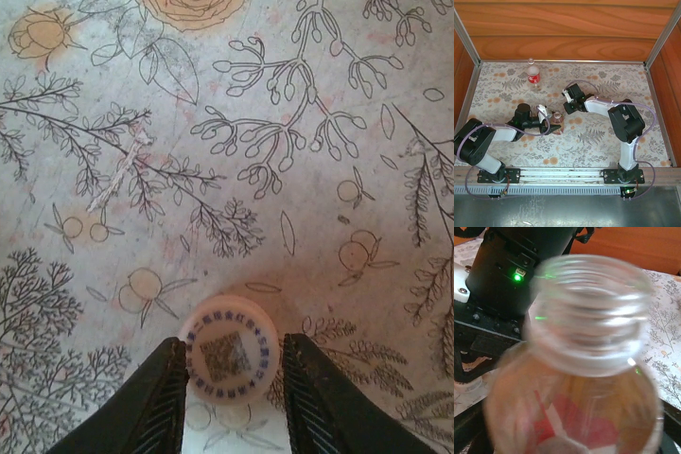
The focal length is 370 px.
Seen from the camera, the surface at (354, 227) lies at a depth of 0.115 metres.
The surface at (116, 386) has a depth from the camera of 0.114 metres.
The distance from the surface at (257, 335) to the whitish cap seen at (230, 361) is 0.010 metres.
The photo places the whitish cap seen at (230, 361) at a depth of 0.100 metres.
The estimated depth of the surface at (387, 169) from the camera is 0.116 metres.
